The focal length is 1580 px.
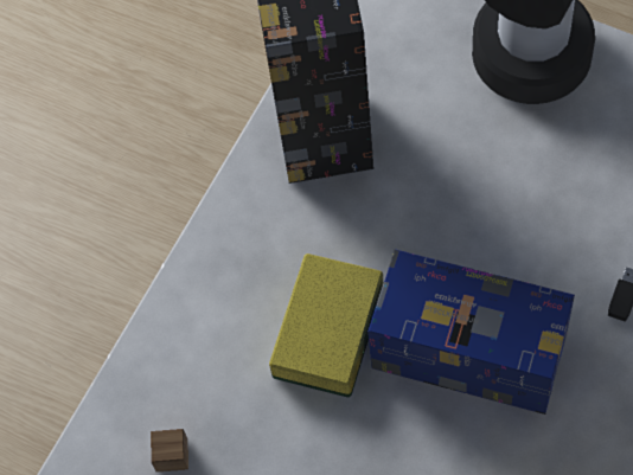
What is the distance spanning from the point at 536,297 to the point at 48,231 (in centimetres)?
101.6

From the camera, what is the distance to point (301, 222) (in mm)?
1225

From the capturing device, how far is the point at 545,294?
1106mm

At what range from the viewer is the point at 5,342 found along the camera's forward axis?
1.928m

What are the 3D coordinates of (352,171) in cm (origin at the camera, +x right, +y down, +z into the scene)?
(2.8, -5.2, 123.8)

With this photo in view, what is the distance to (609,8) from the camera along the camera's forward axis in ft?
6.835

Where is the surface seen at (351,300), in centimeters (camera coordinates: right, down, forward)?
(2.6, 4.6, 116.4)

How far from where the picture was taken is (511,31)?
1.213 metres

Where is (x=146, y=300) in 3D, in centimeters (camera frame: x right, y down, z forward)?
(-13.0, 4.8, 120.5)

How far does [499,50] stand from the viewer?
1241 millimetres

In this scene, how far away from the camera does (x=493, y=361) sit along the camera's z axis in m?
1.086

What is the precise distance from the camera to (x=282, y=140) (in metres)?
1.179

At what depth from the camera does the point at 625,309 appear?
1166mm
